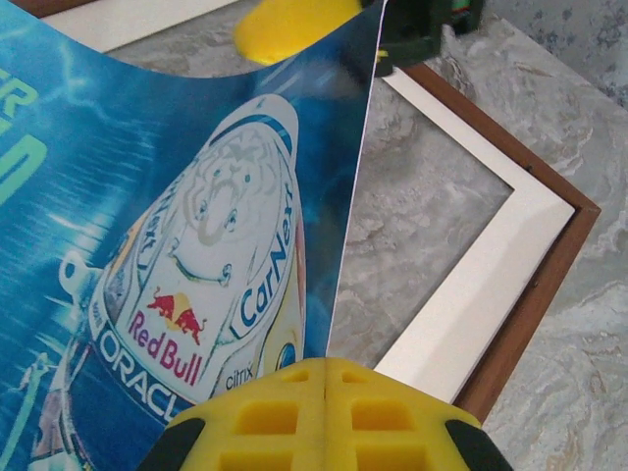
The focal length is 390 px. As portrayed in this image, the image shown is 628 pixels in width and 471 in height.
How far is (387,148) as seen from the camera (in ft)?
1.069

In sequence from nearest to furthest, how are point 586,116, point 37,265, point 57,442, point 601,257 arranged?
point 57,442 → point 37,265 → point 601,257 → point 586,116

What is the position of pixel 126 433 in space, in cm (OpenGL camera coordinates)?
(-8.6, -8.8, -17.1)

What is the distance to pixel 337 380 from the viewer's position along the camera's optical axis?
7.8 cm

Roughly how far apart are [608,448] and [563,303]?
9.9 cm

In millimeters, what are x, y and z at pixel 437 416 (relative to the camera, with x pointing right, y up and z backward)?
(20, -30, -64)

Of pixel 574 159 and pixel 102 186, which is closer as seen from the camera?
pixel 102 186

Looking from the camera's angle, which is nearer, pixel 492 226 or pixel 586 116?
pixel 492 226

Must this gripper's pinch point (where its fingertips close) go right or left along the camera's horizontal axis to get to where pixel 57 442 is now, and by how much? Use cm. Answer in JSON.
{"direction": "left", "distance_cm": 12.3}

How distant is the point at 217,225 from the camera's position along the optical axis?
0.152 m

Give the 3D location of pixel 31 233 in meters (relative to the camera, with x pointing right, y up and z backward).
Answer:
(-0.162, 0.002, -0.215)

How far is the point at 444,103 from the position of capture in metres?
0.366

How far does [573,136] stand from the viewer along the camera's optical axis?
1.296 ft

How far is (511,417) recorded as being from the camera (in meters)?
0.246

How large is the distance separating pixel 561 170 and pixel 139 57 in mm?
391

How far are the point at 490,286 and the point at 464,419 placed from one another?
248 mm

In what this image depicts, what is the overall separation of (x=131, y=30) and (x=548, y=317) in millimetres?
402

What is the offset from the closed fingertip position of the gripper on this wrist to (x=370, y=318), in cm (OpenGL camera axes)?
(3.3, -1.9, -16.2)

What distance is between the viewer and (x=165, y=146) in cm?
24.2

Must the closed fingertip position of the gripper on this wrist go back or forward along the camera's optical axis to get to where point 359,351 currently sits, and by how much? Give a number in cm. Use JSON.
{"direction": "forward", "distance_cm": 15.1}

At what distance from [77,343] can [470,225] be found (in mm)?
280

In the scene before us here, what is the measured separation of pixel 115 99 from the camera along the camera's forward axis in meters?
0.257

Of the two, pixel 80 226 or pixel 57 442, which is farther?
pixel 80 226

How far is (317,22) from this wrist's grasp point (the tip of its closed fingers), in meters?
0.143

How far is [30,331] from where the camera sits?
0.197m

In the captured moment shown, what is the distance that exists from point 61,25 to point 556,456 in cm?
47.2

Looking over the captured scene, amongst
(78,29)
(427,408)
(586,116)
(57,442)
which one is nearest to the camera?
(427,408)
